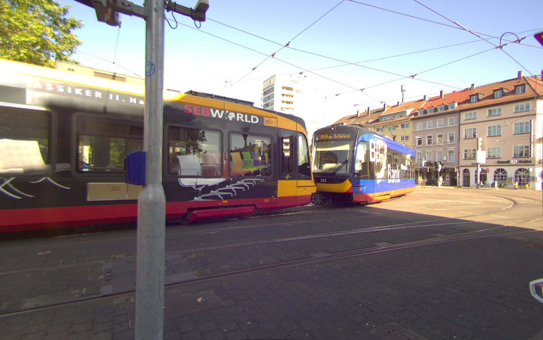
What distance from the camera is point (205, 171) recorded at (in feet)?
23.9

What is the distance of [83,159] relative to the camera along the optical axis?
5678mm

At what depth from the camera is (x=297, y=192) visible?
9.44 m

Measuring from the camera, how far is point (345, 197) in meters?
12.3

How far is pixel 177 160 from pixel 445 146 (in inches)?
2465

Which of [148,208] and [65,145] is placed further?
[148,208]

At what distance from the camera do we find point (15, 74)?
502 cm

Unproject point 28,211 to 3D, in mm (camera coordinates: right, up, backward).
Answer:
(-4559, -704, -5176)

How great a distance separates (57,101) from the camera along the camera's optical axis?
541 cm

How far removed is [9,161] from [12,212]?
0.89m

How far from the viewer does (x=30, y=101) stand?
5.20m

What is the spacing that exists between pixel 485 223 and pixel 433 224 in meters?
1.66

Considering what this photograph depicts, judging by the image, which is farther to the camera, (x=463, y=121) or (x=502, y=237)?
(x=463, y=121)

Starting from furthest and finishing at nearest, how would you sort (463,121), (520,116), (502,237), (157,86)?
(463,121), (520,116), (502,237), (157,86)

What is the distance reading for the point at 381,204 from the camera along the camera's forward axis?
12.7m

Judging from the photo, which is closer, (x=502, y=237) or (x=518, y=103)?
(x=502, y=237)

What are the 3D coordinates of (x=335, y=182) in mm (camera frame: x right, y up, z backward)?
(2471, -385, -11034)

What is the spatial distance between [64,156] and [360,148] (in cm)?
998

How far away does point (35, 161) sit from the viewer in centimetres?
523

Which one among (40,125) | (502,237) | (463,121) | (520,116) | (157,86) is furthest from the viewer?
(463,121)

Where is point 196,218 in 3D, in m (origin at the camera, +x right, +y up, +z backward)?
(-2.09, -1.19, -7.51)

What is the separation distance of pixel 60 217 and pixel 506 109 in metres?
62.6

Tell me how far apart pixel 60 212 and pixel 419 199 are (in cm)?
1548
